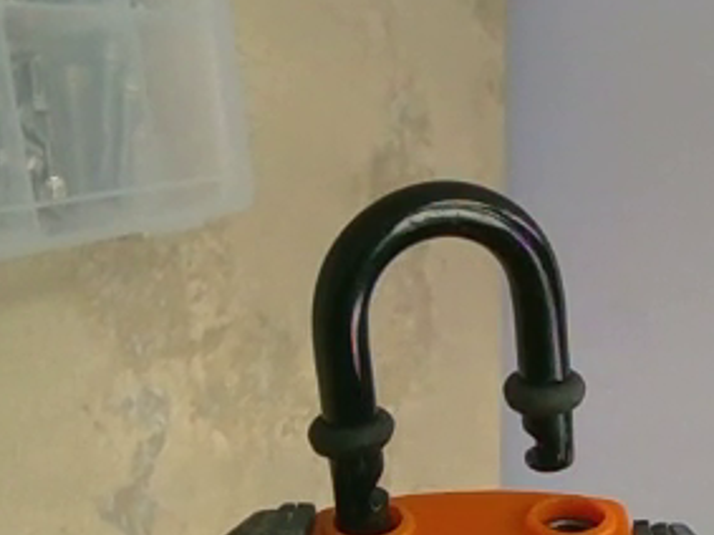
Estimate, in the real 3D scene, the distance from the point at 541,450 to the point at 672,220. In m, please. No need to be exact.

The direct distance between the point at 541,450 and the point at 672,220 works out to 0.62 m.

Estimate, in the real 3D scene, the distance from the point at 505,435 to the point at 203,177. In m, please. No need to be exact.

The direct distance between the point at 505,435 and the point at 203,177 works out to 0.39 m.

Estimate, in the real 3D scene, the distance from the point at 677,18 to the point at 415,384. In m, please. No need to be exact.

The direct distance between the point at 677,18 and the point at 415,384 works out to 0.34 m.

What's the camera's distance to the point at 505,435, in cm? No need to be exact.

The camera is separated from the point at 505,435 by 72 cm.

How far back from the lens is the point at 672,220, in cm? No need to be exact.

The point at 672,220 appears at a camera distance of 73 cm.

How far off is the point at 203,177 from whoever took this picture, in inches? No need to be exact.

Relative to the camera, the point at 203,177 sits at a depth of 15 in.

